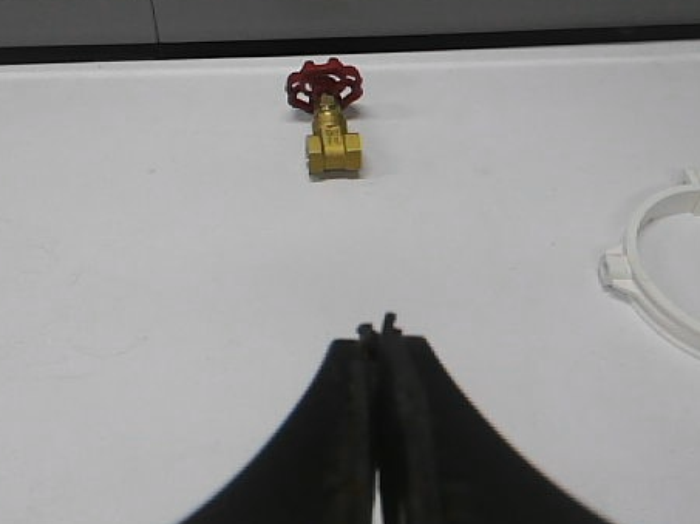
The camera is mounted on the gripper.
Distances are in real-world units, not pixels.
Euclidean point x=635, y=229–point x=268, y=285 ... 0.217 metres
depth reading for point x=158, y=79 ... 0.539 metres
depth to point x=677, y=411 ... 0.386 metres
